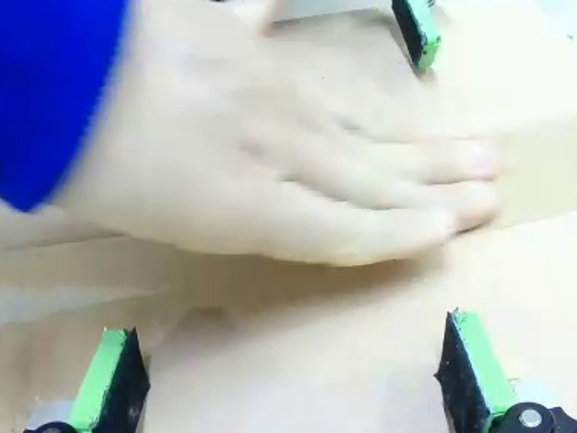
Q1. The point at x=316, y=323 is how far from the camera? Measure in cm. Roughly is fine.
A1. I'd say 17 centimetres.

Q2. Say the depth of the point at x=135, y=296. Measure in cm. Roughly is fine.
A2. Looks like 18 centimetres.

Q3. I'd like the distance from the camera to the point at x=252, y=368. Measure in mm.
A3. It's about 164 millimetres away.

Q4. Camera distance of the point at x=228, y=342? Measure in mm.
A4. Somewhere near 170 millimetres.

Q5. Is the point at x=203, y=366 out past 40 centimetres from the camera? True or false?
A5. false

